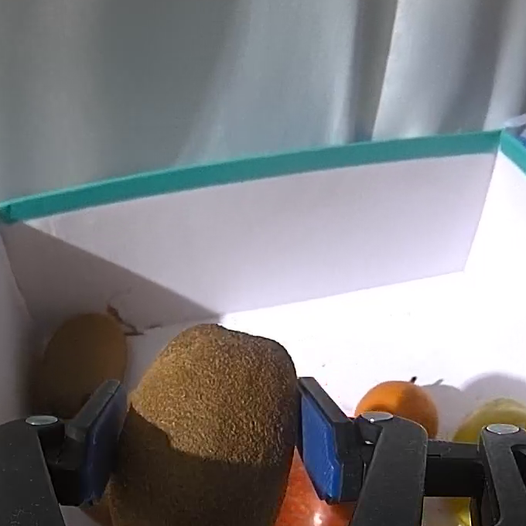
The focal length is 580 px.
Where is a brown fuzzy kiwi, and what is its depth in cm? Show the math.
Pixel: (210, 431)
Edge pixels: (125, 424), (289, 464)
Span in pixels = √((289 - 125)² + (464 - 424)²) = 169 px
True span ≈ 3.8 cm
Distance = focal length · true span / span in pixels = 580 · 3.8 / 169 = 13.0 cm
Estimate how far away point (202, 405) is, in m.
0.124
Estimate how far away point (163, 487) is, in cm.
11.7
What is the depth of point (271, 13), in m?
0.387
